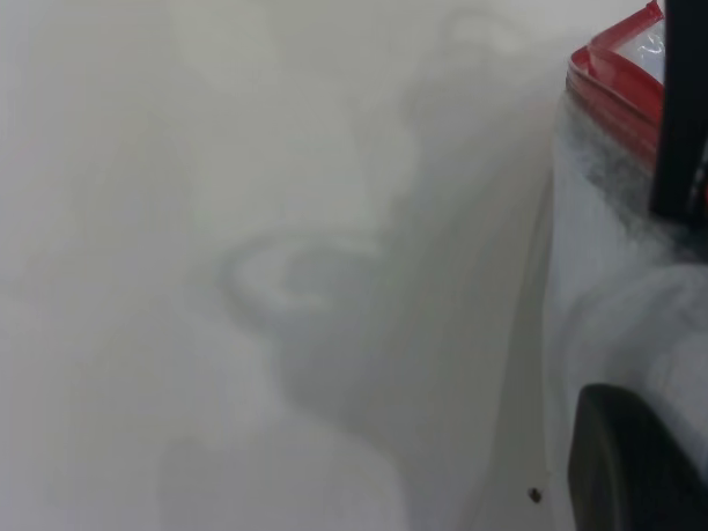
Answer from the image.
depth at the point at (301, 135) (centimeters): 32.0
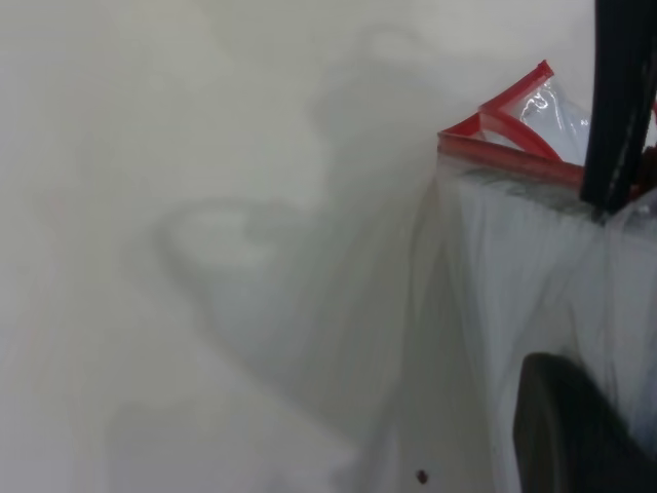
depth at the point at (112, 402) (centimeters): 22.4
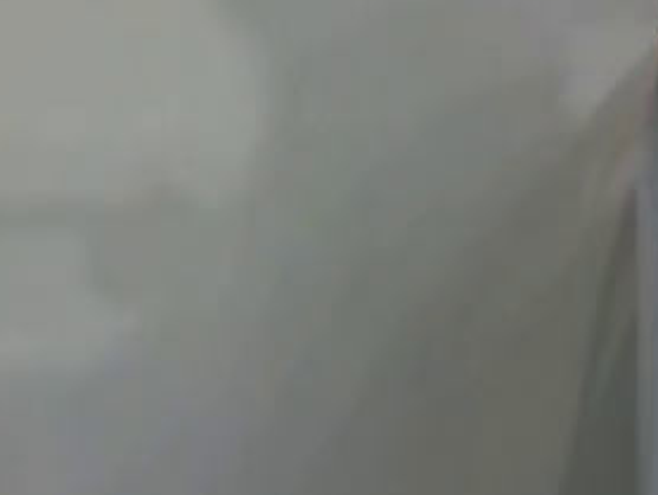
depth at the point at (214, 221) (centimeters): 27.5
